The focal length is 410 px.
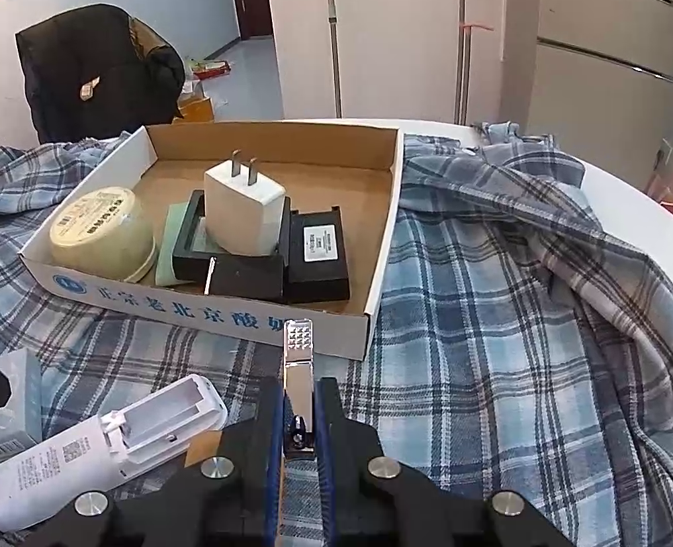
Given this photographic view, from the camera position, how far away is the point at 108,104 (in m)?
1.229

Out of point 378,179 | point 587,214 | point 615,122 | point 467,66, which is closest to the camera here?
point 587,214

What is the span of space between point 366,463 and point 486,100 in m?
1.743

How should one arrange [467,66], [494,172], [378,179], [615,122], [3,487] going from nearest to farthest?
1. [3,487]
2. [494,172]
3. [378,179]
4. [615,122]
5. [467,66]

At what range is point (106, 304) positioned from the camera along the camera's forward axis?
0.754ft

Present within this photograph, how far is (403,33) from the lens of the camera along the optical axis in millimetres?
1398

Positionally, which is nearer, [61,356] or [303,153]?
[61,356]

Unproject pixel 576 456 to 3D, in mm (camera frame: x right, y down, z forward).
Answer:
(122, 88, 162)

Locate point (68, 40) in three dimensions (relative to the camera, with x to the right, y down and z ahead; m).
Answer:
(-0.948, -0.875, 1.065)

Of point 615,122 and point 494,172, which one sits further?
point 615,122

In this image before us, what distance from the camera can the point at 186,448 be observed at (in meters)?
0.168

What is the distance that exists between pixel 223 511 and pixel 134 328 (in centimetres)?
18.8

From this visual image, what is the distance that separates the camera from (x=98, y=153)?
0.390 m

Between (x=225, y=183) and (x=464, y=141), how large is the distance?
275 mm

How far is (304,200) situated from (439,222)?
102mm

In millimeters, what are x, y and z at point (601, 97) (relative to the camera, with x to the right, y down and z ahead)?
(835, -540, 979)

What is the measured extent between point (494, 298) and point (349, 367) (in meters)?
0.101

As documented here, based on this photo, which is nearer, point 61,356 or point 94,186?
point 61,356

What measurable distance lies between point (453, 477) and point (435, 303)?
0.342 ft

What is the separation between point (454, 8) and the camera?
128.5 cm

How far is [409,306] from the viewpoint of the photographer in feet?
0.751

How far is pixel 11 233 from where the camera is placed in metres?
0.296

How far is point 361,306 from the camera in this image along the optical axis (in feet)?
0.771
